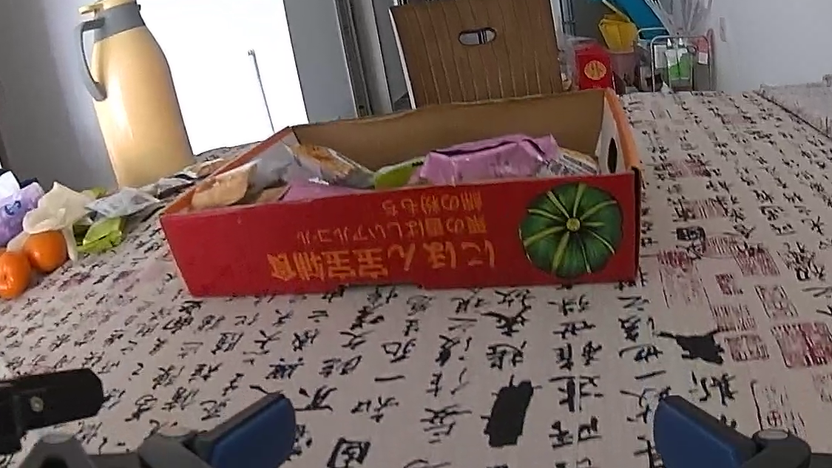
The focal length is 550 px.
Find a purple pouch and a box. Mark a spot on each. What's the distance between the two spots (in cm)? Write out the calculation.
Purple pouch: pixel (505, 158), depth ≈ 31.3 cm
Box: pixel (550, 231), depth ≈ 30.3 cm
Offset across the image ≈ 4.9 cm
Depth offset = 31.3 - 30.3 = 1.0 cm
Distance = sqrt(offset across the image^2 + depth offset^2) = sqrt(4.9^2 + 1.0^2) = 5.0 cm
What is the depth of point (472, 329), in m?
0.296
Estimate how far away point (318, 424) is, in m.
0.245
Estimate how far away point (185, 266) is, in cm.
36.1
